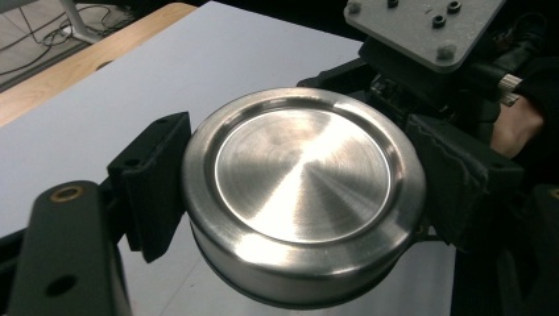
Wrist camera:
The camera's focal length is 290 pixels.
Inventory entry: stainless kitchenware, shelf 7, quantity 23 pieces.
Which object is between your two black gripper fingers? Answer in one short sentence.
A round, shiny metal object is between the black gripper fingers.
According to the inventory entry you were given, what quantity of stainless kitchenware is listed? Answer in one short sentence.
The entry lists 23 pieces of stainless kitchenware.
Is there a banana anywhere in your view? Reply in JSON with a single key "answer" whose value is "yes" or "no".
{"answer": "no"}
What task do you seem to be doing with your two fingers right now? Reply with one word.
Gripping
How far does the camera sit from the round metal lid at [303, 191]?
3.2 inches
